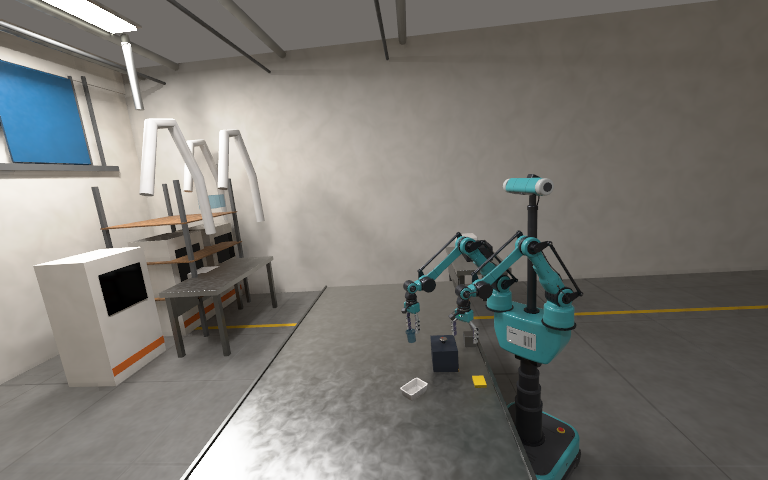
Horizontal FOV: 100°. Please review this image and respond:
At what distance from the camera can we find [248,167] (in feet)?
15.800

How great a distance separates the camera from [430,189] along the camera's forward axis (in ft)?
17.662

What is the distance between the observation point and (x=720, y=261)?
5.257m

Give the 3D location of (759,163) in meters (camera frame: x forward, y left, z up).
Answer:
(4.929, -5.690, 1.159)

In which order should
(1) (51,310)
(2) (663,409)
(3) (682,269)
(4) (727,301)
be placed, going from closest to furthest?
1. (2) (663,409)
2. (1) (51,310)
3. (4) (727,301)
4. (3) (682,269)

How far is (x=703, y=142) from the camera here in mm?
4931

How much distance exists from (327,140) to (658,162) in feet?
17.083

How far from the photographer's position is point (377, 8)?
345.5 cm

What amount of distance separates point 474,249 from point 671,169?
5.196 m

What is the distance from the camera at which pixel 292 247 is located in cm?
577.0

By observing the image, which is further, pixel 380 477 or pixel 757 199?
pixel 757 199

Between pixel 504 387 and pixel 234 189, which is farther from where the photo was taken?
pixel 234 189

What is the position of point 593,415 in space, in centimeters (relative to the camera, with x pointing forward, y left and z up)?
(253.7, -163.4, -136.9)

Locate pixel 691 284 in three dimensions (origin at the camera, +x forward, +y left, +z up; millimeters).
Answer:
(4885, -4618, -668)

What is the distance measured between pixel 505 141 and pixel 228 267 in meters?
4.609

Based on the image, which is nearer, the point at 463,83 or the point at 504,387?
the point at 504,387

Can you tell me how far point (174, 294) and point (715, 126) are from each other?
7800 mm

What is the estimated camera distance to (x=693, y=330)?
362.8 centimetres

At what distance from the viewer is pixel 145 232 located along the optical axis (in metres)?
5.726

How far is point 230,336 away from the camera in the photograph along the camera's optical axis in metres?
4.368

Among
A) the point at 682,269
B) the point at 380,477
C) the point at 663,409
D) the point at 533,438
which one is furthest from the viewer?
the point at 682,269

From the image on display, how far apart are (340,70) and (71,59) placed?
3.771 m

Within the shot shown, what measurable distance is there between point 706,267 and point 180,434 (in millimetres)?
7490
